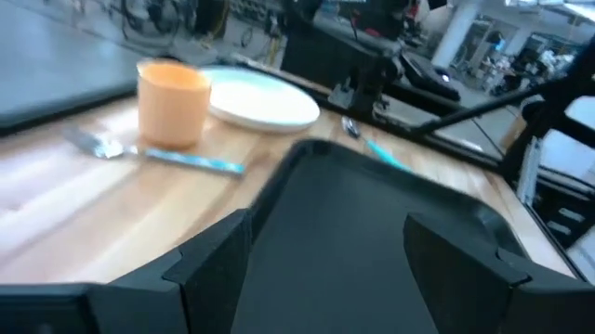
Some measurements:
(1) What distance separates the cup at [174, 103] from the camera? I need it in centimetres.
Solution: 36.7 centimetres
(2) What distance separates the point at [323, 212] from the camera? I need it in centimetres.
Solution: 35.3 centimetres
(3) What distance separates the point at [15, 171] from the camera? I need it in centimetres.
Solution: 29.4 centimetres
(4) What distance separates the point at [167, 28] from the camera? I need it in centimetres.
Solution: 376.9 centimetres
